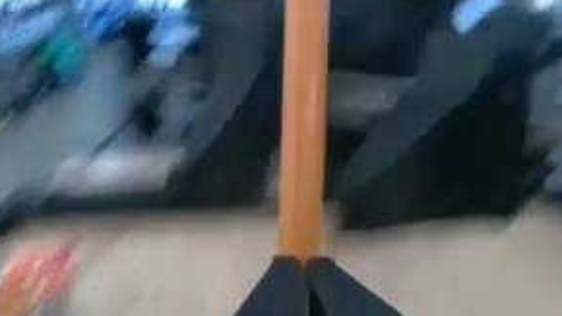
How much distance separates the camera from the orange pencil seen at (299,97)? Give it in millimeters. 108 mm
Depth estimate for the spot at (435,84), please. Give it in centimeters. 17.4 cm
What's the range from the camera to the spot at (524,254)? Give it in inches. 19.9 in
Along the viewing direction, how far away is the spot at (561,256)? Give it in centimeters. 49.8 cm
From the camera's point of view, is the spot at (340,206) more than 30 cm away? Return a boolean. false
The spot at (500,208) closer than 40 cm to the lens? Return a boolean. true
